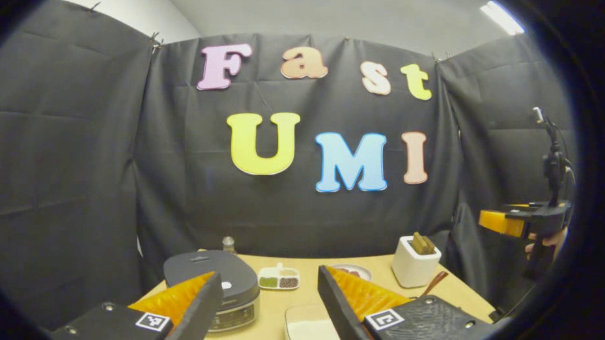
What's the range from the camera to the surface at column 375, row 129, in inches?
38.2 inches
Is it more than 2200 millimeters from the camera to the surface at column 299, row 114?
No
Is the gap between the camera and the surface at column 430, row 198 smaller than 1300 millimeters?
Yes
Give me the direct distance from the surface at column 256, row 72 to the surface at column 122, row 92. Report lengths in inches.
30.0 inches
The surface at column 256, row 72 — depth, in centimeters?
95.6 centimeters
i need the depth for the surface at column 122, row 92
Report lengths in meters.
0.734 meters
